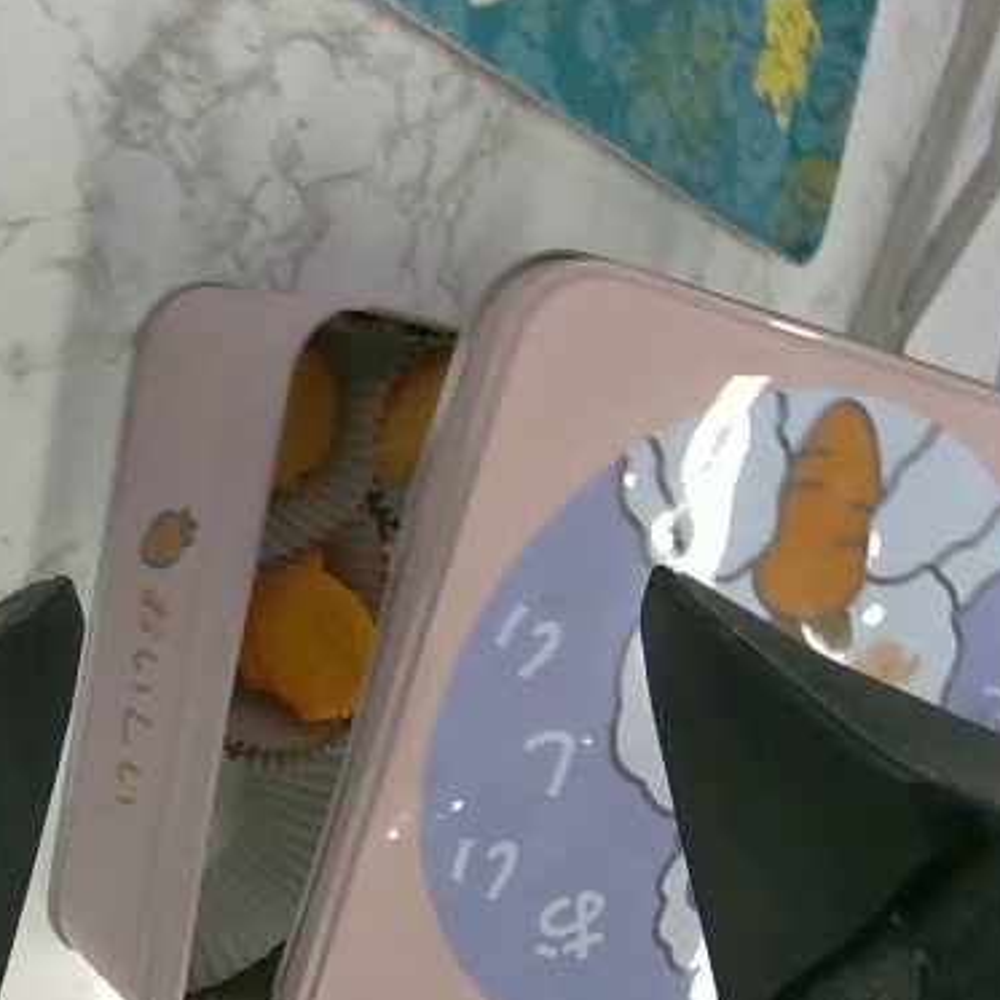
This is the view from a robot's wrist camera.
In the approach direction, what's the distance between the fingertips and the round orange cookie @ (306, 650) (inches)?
Roughly 2.2 inches
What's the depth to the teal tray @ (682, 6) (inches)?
Roughly 15.1 inches
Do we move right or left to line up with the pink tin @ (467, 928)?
Right
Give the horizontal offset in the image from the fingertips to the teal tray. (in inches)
4.7 inches right
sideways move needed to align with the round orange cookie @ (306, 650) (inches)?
0.5 inches left
